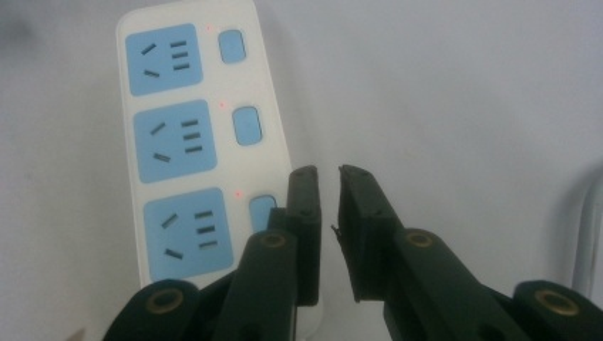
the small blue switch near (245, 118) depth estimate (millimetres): 141
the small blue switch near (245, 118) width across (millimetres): 11
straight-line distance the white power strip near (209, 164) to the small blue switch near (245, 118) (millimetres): 26
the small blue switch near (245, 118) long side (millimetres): 17
